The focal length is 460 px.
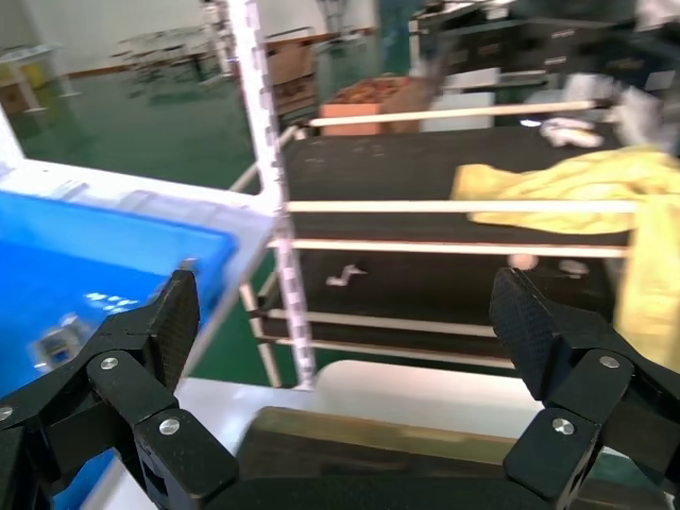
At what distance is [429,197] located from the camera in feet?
4.187

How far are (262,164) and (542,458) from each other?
607mm

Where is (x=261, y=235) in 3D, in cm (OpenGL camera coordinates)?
(-10.5, 2.6, -61.6)

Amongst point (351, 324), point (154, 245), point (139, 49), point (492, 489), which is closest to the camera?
point (492, 489)

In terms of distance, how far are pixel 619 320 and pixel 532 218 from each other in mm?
343

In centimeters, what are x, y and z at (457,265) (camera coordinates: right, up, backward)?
(41.1, -3.6, -165.4)

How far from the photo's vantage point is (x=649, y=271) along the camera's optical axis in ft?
3.459

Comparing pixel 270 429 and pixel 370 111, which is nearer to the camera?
pixel 270 429

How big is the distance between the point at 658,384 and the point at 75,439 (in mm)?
126

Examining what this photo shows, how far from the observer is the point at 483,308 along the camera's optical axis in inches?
58.01

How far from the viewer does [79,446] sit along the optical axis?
0.319 feet

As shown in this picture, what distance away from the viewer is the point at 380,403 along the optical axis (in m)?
0.745

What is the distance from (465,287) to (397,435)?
990 millimetres

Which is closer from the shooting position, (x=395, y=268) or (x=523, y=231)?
(x=523, y=231)

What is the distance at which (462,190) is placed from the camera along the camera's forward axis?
1237mm

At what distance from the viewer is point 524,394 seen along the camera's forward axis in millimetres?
736

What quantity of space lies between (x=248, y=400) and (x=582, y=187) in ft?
2.873

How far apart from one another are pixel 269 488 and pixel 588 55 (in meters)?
0.304

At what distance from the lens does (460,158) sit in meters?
1.451

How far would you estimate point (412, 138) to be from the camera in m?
1.664

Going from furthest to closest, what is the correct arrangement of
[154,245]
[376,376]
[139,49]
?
[139,49] → [376,376] → [154,245]

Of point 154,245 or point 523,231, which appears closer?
point 154,245

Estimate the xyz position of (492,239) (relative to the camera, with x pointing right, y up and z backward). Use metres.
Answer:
(0.359, 0.036, -1.112)
